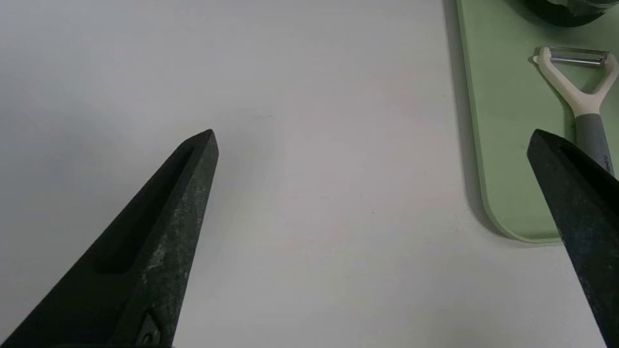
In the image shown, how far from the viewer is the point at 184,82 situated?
281 mm

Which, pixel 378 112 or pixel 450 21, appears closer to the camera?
pixel 378 112

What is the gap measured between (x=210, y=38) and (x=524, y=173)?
0.800 feet

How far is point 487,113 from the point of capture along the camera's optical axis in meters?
0.300

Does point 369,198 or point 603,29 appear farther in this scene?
point 603,29

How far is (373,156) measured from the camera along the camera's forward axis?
287mm

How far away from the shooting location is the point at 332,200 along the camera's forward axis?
278mm

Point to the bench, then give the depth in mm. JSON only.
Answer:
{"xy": [313, 118], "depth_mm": 287}

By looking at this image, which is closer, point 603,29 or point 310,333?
point 310,333

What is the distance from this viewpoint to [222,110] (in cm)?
28.1

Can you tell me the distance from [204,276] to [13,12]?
8.36 inches

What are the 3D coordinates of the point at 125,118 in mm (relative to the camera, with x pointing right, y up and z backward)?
(-117, 36, -273)

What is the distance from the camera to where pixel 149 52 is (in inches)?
11.13

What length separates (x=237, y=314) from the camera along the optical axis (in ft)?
0.849

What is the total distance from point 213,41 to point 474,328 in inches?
10.29

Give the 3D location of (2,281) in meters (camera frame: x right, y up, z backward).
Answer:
(-0.173, -0.060, -0.249)

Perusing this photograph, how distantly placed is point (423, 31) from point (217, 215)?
202 mm

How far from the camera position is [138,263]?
7.9 centimetres
